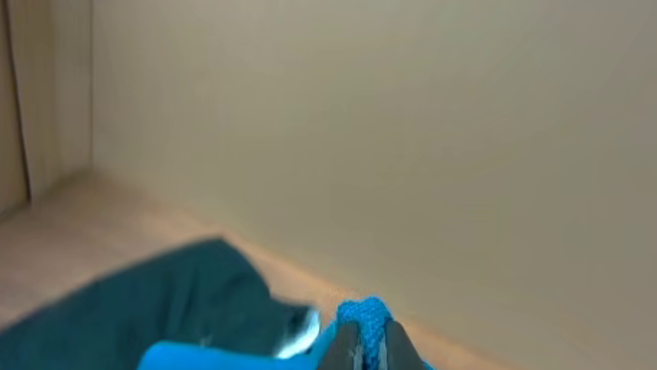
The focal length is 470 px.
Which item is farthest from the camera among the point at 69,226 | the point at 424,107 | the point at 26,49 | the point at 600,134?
the point at 69,226

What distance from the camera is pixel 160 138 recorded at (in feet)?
2.250

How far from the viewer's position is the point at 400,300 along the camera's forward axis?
2.208ft

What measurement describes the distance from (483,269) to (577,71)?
27.3 cm

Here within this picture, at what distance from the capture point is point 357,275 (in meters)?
0.680

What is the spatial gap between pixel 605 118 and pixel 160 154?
58.1cm

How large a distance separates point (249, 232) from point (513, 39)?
0.463 meters

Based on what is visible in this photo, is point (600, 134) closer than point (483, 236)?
Yes

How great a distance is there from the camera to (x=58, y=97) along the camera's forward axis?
0.673m

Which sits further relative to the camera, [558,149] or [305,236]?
[305,236]

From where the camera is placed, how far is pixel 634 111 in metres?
0.414

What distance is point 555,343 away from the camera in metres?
0.603

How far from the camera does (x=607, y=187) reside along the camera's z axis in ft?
1.510

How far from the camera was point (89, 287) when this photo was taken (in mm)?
528

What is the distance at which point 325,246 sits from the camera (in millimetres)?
670

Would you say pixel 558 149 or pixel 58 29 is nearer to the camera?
pixel 558 149

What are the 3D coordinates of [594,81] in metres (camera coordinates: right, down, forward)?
(0.252, -0.098, 0.417)

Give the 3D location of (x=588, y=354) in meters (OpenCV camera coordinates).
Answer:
(0.348, 0.227, 0.592)

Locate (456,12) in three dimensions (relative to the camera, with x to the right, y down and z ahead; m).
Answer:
(0.124, -0.167, 0.439)

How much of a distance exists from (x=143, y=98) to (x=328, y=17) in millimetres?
303

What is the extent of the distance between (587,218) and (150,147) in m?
0.589

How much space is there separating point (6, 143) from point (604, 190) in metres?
0.725

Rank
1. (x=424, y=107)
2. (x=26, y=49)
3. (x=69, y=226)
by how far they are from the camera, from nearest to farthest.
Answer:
(x=424, y=107) < (x=26, y=49) < (x=69, y=226)
